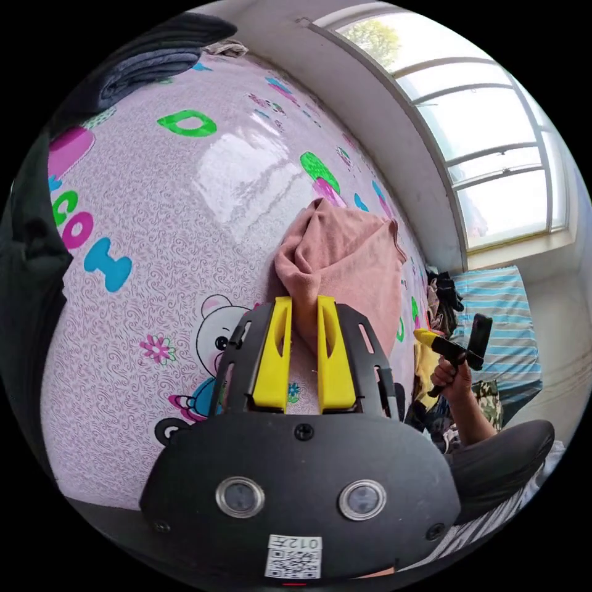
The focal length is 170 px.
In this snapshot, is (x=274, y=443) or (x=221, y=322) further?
(x=221, y=322)

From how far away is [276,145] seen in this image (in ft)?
1.039

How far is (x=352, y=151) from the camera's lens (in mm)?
780

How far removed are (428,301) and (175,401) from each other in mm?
1735

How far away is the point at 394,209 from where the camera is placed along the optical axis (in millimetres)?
1075

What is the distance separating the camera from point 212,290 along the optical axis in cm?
18.8

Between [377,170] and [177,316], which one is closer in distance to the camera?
[177,316]

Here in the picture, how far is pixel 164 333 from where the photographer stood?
0.475 feet

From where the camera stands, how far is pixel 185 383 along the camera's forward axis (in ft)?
0.481

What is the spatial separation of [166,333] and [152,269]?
7.0cm

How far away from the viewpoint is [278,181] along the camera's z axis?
0.973 feet

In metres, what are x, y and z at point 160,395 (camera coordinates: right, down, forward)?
(-0.140, 0.097, 0.126)

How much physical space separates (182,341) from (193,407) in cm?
7.4

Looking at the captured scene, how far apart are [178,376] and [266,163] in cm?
38.6

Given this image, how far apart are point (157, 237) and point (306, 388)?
291 mm

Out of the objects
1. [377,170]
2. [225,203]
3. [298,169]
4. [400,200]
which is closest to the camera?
[225,203]

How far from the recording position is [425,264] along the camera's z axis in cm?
168.6

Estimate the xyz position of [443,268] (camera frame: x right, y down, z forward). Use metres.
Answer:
(1.919, -0.417, 1.789)

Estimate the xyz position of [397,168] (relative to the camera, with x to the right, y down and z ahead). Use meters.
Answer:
(0.882, -1.170, 1.115)

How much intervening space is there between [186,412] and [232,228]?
235mm

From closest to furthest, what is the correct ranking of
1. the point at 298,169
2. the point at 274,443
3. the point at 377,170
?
the point at 274,443 → the point at 298,169 → the point at 377,170

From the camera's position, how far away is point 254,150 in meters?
0.268
